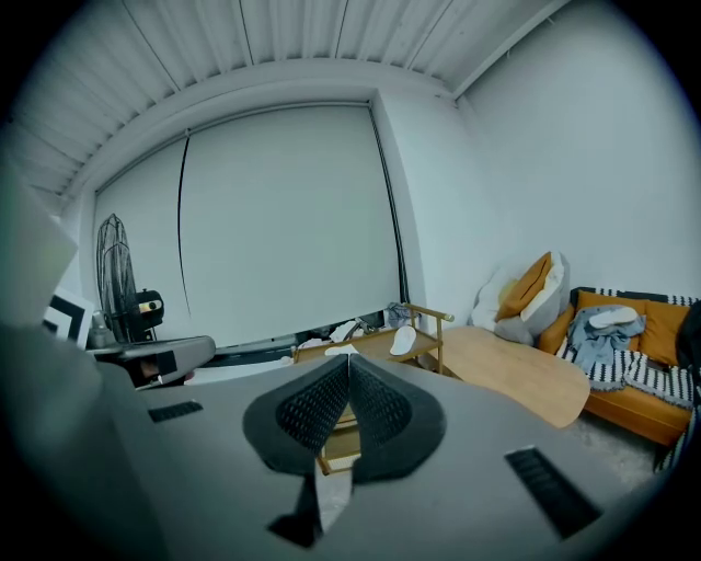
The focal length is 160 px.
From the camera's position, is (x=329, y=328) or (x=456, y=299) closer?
(x=456, y=299)

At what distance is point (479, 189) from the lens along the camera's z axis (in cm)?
119.3

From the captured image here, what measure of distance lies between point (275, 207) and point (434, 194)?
1.161 m

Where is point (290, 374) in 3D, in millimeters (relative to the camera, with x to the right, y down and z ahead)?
(-33, 52, 79)

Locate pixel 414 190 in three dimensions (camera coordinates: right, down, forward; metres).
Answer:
(0.438, -0.613, 1.042)

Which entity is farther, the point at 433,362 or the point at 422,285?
the point at 422,285

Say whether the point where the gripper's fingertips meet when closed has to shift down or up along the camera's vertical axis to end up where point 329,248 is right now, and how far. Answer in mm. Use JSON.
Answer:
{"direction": "up", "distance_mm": 265}

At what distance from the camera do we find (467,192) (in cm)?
115.5

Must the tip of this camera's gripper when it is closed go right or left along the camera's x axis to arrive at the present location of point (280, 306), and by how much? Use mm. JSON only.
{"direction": "left", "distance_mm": 499}

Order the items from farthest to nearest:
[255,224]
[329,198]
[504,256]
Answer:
1. [504,256]
2. [329,198]
3. [255,224]

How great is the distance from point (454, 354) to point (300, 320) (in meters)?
1.024

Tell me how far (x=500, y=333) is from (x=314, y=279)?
51.49 inches

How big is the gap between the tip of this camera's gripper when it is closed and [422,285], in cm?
112.9

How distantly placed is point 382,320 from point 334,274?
0.643 m

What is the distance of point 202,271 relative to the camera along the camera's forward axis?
0.961 m

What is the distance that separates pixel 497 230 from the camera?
1265 millimetres

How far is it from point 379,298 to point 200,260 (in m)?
1.408

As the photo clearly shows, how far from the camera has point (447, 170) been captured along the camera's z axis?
1104 millimetres

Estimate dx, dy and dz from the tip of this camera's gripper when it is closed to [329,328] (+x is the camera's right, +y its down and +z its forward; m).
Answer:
(-0.207, 0.420, 1.387)

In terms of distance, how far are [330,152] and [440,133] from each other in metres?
1.011

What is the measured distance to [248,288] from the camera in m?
1.048

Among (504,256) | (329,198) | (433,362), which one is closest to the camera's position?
(433,362)

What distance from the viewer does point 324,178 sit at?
1137 millimetres

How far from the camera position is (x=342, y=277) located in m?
1.221

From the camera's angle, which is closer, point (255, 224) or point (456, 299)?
point (255, 224)

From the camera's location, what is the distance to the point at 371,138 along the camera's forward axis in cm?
120.6

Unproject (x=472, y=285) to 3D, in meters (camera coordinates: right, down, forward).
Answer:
(1.005, 0.067, 1.203)
